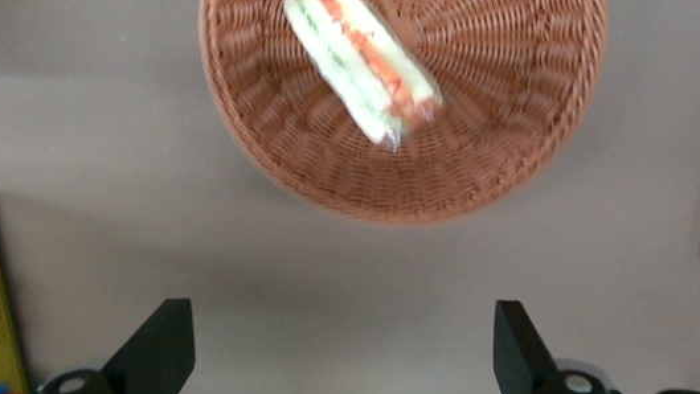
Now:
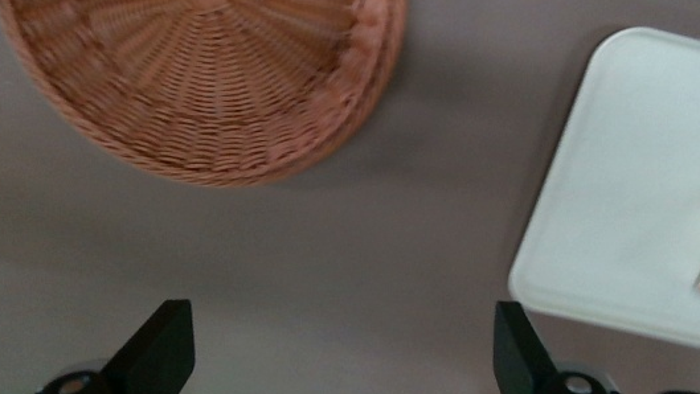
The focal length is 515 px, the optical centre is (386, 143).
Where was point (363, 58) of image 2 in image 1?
[561, 75]
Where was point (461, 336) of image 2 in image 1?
[662, 322]
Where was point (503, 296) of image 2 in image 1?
out of view
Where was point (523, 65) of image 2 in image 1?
[698, 50]
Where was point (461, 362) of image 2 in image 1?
[664, 348]
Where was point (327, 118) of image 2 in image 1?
[534, 136]
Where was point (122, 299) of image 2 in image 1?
[326, 349]
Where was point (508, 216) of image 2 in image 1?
[697, 195]
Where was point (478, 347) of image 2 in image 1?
[680, 329]
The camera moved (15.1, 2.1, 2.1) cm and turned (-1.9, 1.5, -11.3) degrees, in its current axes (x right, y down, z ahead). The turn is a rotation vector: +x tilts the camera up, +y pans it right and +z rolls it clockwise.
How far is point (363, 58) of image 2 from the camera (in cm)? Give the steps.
In image 1: (561, 75)
Lens distortion: small
Without the rotation = (561, 75) rotated by (1.9, -1.5, 11.3) degrees = (558, 93)
Parallax in x = 558 - 363 = 195 px
Pixels from centre = 558 - 386 = 172 px
Depth = (focal length · move right - pixels from centre · move ahead) / parallax = (515 · 15.1 - 172 · 2.1) / 195 = (7776.5 - 361.2) / 195 = 7415.3 / 195 = 38.0 cm
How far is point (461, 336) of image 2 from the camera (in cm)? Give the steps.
In image 1: (662, 322)
Lens distortion: small
Without the rotation = (662, 322) rotated by (1.9, -1.5, 11.3) degrees = (604, 349)
Parallax in x = 604 - 461 = 143 px
Pixels from centre = 604 - 386 = 218 px
Depth = (focal length · move right - pixels from centre · move ahead) / parallax = (515 · 15.1 - 218 · 2.1) / 143 = (7776.5 - 457.8) / 143 = 7318.7 / 143 = 51.2 cm
